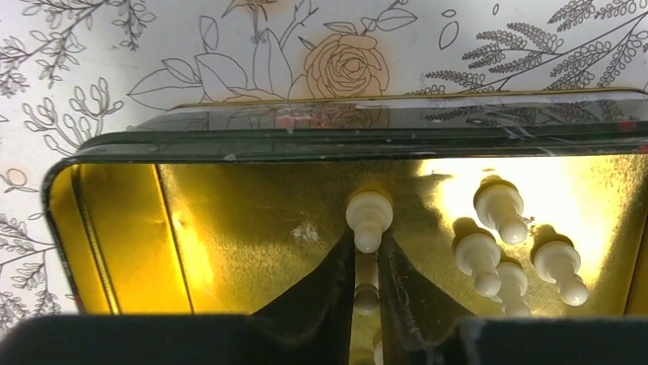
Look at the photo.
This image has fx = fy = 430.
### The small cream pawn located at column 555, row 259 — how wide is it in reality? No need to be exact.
13 mm

